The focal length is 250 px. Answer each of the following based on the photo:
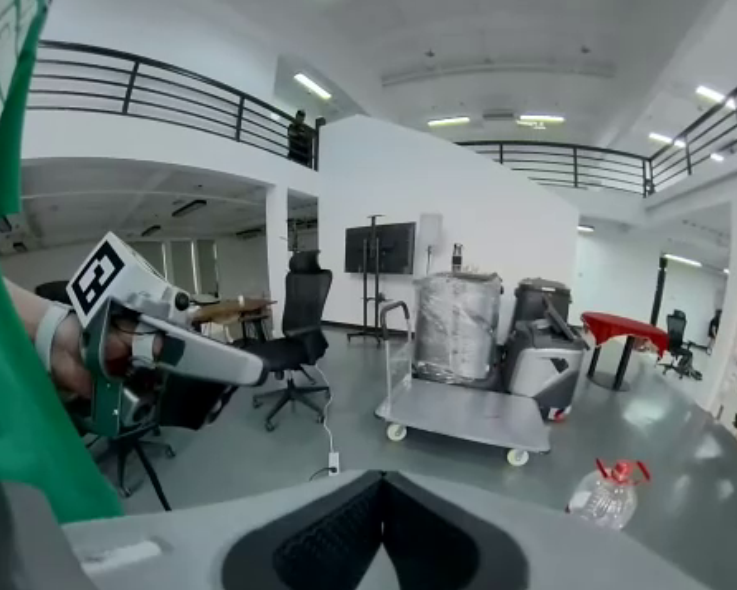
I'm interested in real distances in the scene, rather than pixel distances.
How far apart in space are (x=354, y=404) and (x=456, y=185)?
10.126 ft

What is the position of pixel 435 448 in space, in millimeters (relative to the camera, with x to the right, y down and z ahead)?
(419, 946, 1336)

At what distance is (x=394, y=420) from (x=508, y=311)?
2.483 m

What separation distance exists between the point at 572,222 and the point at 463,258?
1.501m

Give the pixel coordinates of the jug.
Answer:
(608,493)

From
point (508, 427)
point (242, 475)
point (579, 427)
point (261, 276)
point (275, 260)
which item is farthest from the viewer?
point (261, 276)

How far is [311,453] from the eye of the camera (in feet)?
4.298

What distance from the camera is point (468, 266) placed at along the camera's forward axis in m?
2.107

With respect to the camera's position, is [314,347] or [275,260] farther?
[275,260]

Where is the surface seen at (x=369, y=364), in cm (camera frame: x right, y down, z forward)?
(0.5, 77.5, 273.8)

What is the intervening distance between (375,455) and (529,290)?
2.130 m

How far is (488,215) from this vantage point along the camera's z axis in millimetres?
3154

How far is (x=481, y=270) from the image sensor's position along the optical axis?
3.244 meters

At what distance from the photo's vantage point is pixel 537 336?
1.570m

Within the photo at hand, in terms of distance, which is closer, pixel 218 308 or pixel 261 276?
pixel 218 308

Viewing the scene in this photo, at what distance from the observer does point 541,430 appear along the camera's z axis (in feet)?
3.862

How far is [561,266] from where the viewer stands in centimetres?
273.8

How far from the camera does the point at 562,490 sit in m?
0.874
